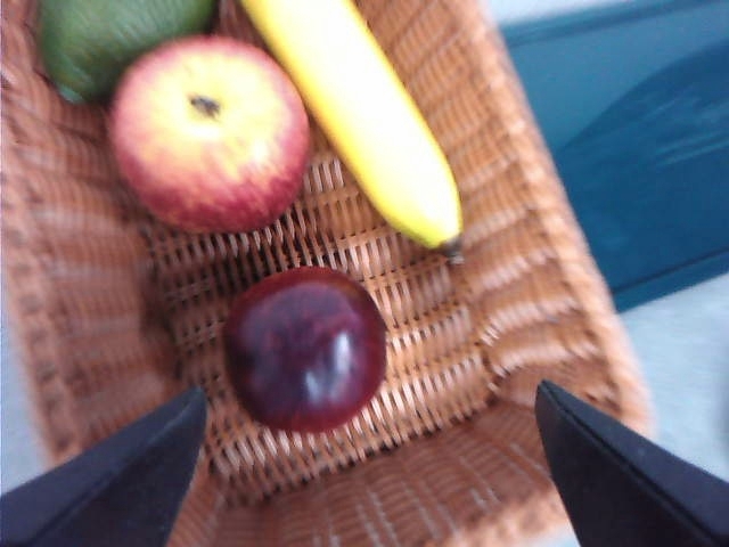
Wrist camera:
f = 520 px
Prompt: If a robot asked for the item further right, in the camera's view, chose wrongly, which did it take, the green fruit at <108, 35> or the banana at <359, 120>?
A) the green fruit
B) the banana
Response: A)

Prompt: If you pan a magnifier upward starting at the photo's bottom edge, which of the green fruit at <108, 35> or the banana at <359, 120> does it pass over first?
A) the banana
B) the green fruit
Response: A)

Prompt: Assuming the lens faces south, is the green fruit at <108, 35> west or east of the plum at <304, 348>?
A) west
B) east
Response: B)

Prompt: If the basket at <502, 309> were knocked straight sideways toward the farther of the photo's left and right edges, which edge would it head for, left or right?
A) left
B) right
Response: A)

